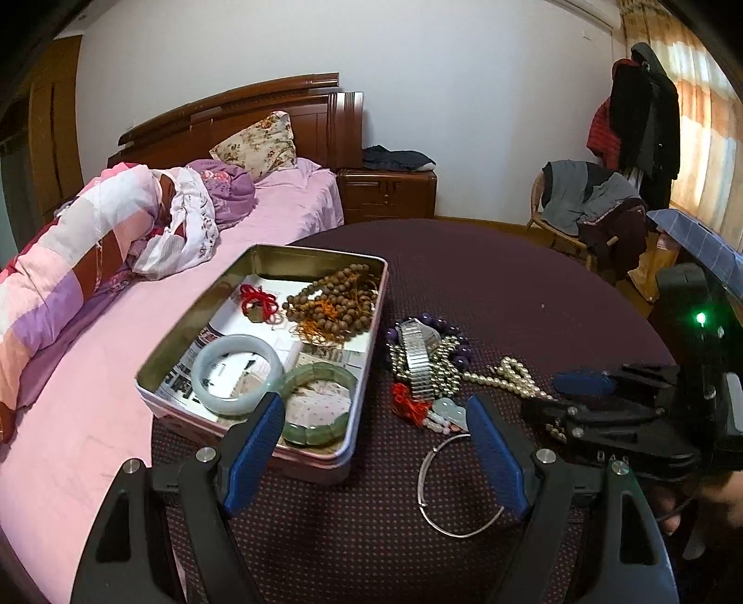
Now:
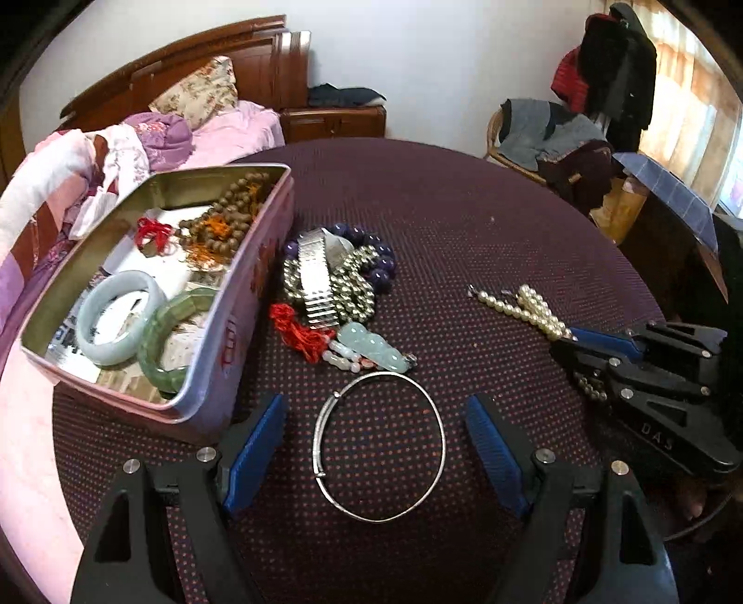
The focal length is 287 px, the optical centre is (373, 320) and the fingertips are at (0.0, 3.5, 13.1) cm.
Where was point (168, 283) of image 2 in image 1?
[281, 350]
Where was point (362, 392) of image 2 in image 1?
[451, 448]
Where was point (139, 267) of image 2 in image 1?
[252, 333]
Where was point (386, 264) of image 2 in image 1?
[465, 351]
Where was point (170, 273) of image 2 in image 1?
[282, 342]
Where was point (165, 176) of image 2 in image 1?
[264, 248]
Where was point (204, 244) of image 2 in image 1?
[315, 322]
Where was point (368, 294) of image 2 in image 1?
[455, 376]
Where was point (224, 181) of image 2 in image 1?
[318, 261]
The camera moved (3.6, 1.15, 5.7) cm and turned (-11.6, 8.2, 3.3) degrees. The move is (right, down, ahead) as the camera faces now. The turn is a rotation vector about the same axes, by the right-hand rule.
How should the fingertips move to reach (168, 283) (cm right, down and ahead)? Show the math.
Same point in image 1: (281, 350)
Lens distortion: too large to triangulate
Estimated depth ~ 16.6 cm
Right of the camera ~ -14.8 cm
Down from the camera ~ -2.7 cm
From the fingertips = (right, down, depth) - fingertips = (-14.8, -2.7, 16.6) - (0.0, 3.5, 13.1) = (-14.8, -6.2, 3.5) cm
Between the fingers? no
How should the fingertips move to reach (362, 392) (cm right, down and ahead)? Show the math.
Same point in image 1: (451, 448)
Lens distortion: too large to triangulate
Estimated depth ~ 14.1 cm
Right of the camera = (x - centre x) * depth / focal length = (362 - 373) * 14.1 / 287 = -0.5 cm
Down from the camera = (y - centre y) * depth / focal length = (392 - 320) * 14.1 / 287 = 3.5 cm
From the fingertips = (right, down, depth) - fingertips = (-0.5, 3.5, 14.1) - (0.0, 3.5, 13.1) = (-0.5, 0.0, 1.0) cm
Between the fingers? maybe
